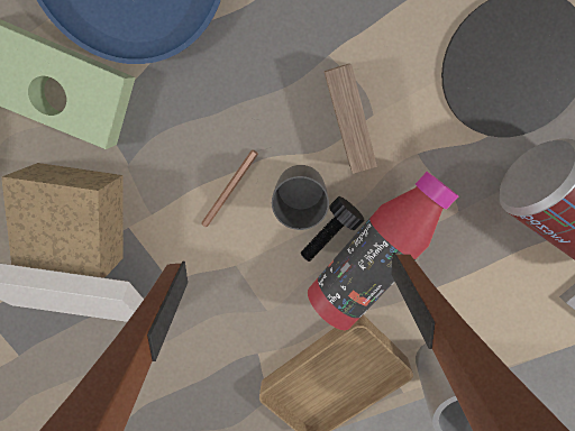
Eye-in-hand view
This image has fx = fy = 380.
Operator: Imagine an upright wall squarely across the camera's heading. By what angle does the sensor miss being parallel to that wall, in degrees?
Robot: 67
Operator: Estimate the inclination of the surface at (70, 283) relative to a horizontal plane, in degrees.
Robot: 52
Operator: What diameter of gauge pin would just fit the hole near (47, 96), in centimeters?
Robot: 3
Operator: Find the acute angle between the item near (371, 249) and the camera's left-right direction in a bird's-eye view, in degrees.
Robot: 54
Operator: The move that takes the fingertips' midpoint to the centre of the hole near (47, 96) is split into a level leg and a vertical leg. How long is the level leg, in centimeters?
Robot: 19
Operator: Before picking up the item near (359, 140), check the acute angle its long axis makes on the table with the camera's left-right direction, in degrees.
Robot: 73
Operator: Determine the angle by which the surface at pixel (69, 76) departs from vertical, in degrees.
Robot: 90
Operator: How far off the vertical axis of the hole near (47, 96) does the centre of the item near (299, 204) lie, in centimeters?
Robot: 21
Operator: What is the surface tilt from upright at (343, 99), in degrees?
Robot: 90
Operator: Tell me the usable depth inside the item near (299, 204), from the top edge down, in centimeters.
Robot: 4
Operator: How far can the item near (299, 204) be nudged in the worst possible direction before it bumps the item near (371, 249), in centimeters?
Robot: 3
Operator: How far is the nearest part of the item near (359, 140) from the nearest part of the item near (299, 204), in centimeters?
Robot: 2
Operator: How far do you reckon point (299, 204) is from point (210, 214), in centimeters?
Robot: 8
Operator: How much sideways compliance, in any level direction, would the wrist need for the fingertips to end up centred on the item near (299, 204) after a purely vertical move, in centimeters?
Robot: 3
